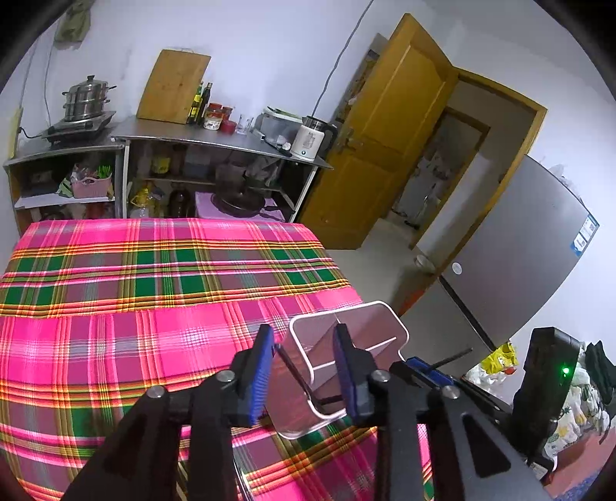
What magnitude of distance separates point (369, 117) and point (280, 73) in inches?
25.21

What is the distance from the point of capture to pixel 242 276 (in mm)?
420

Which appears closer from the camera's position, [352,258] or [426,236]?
[352,258]

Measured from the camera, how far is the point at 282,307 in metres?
0.40

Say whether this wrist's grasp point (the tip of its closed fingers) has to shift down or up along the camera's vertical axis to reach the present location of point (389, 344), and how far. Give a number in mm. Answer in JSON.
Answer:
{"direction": "down", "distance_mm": 62}

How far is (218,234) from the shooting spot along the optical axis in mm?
484

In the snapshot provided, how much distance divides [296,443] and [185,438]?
137 mm

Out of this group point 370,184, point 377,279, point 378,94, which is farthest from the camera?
point 377,279

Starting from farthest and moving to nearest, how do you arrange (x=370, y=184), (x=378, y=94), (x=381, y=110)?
(x=370, y=184) > (x=381, y=110) > (x=378, y=94)

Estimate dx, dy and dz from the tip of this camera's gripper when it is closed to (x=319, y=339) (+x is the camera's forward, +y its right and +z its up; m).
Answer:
(0.148, 0.018, -0.050)

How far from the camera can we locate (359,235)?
2118mm

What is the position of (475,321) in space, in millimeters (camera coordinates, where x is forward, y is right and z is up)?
(879, 796, -241)

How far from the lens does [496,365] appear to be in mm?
891

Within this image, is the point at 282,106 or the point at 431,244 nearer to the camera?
the point at 282,106

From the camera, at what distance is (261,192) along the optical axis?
148.6cm

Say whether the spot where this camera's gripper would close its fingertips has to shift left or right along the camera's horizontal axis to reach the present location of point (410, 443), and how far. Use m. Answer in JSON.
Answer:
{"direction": "right", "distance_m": 0.029}

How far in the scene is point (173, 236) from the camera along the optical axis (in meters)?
0.42

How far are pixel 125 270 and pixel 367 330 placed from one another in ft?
1.30

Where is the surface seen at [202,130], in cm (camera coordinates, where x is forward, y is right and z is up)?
(102.2, -55.1, 74.8)

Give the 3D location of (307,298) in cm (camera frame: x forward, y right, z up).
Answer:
(44.5, 0.3, -5.5)

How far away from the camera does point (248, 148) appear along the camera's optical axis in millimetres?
995

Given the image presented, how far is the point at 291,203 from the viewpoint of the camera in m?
1.50

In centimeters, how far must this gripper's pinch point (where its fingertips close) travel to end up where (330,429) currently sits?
23.4

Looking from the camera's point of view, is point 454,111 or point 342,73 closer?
point 342,73

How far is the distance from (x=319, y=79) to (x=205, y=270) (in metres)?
1.56

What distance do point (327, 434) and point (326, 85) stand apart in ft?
5.98

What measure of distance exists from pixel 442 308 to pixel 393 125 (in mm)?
1232
